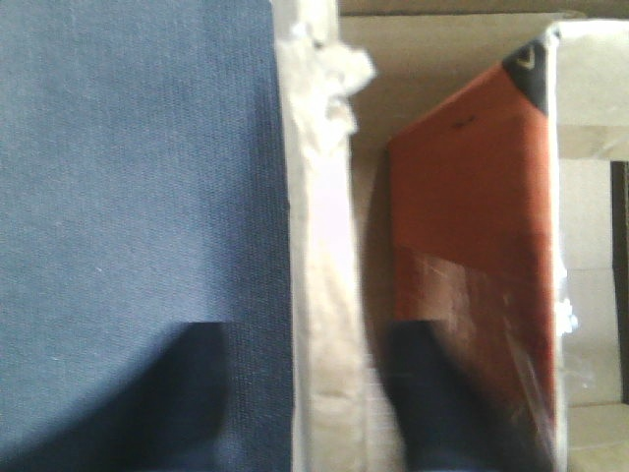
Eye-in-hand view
what is distance of the reddish-brown panel at (472, 198) to the camera
(Unit: cm)
13
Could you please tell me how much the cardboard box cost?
I'm sorry, but the photo can't tell me how much the box cost.
Tell me the distance from the viewpoint to the spot at (618, 265). (Unit: cm)
26
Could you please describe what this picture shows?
A close-up view shows the worn edge of a cardboard box, with dark blue fabric-like material on the left, a reddish-brown panel inside the box on the right, and two blurry dark gripper fingers at the bottom.
Say the depth of the pale cardboard wall at (318, 245). (Unit: cm)
7
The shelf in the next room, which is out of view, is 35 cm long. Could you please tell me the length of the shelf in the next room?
It is 35 cm long.
How far does the camera sit from the spot at (70, 319), in cm?
24
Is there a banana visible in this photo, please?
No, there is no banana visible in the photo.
